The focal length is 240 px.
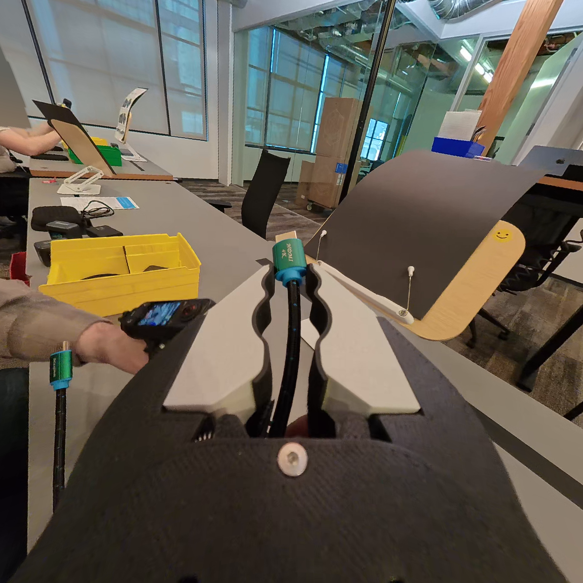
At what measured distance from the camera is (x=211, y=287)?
0.692 m

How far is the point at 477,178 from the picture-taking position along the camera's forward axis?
1.621 feet

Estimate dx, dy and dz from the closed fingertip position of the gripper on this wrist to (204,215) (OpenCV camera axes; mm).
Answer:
(-444, -376, 1098)

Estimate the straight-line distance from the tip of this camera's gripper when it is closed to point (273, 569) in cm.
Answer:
12.9

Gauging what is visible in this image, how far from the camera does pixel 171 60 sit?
407.1cm

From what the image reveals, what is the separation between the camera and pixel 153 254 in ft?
2.265

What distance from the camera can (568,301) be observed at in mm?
2737

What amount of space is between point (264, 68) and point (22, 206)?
16.280 feet

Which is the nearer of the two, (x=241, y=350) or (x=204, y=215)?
(x=241, y=350)

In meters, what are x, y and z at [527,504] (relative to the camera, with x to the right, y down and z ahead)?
(0.332, 0.300, 0.344)

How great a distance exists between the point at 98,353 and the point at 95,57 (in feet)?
17.796

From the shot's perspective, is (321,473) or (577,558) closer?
(321,473)

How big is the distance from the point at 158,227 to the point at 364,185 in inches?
33.59

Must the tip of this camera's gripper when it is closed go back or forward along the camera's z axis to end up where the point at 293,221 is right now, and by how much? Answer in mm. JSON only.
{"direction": "forward", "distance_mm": 3614}

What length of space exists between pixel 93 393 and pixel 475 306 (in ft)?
1.980

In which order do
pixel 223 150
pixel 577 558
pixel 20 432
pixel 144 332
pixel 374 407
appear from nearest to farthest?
pixel 374 407
pixel 144 332
pixel 577 558
pixel 20 432
pixel 223 150

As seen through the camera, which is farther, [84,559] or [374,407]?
[374,407]

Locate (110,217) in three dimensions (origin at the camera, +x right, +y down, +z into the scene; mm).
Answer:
(-773, -317, 1046)

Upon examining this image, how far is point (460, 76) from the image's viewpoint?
3.418 meters

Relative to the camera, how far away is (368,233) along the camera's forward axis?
50.1 centimetres

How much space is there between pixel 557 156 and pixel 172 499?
6.880 feet

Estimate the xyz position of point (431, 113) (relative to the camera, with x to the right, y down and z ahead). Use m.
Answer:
(2.182, -2.784, 3.817)

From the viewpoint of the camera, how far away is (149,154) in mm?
4403

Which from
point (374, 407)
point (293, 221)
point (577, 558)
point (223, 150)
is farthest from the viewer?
point (223, 150)

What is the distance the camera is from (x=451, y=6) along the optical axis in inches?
101.80

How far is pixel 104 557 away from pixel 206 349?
0.047 m

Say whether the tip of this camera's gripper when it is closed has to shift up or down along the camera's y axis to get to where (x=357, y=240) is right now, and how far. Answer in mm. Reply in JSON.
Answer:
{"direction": "up", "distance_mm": 90}
